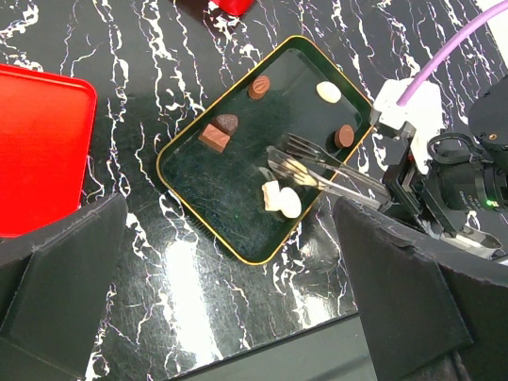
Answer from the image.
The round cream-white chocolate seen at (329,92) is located 44.3 centimetres from the end effector's fingertips.
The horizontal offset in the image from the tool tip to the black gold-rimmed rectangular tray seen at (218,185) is 2.1 centimetres left.
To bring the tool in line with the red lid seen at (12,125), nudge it left.
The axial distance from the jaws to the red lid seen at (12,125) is 20.2 centimetres.
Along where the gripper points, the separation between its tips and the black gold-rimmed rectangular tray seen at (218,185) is 18.9 centimetres.
